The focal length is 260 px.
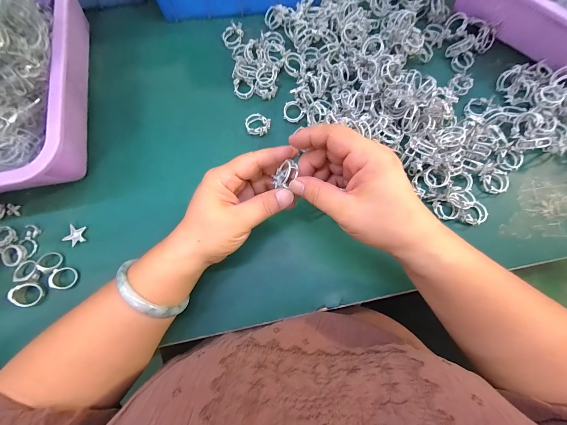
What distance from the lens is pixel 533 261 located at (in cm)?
27.4

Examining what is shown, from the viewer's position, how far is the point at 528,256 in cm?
27.6

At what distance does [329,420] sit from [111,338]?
17.8 cm

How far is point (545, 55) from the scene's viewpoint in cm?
31.4

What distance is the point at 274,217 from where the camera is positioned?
0.299 meters

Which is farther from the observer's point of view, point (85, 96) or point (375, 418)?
point (85, 96)

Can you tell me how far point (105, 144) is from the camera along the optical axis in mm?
322

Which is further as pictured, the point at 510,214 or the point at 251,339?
the point at 510,214

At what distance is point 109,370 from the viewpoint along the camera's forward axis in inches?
8.30

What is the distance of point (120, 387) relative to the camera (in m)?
0.227

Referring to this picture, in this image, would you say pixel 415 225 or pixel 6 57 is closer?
pixel 415 225

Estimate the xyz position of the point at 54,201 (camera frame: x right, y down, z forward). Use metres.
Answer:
(-0.270, -0.013, 0.306)

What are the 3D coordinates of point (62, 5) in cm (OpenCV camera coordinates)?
(-23.6, -22.1, 27.6)

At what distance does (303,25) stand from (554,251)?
0.391m

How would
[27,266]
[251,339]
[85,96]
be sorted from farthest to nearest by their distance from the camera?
[85,96] > [27,266] > [251,339]

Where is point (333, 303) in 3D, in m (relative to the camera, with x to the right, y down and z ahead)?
(0.053, 0.097, 0.275)

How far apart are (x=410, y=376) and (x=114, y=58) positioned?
49.1cm

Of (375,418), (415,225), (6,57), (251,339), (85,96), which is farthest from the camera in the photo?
(85,96)

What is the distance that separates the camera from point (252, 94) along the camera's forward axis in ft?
1.104

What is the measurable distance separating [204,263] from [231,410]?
11.2cm

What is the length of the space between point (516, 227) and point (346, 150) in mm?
243

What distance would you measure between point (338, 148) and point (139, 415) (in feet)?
0.707

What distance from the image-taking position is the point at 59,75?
9.97 inches
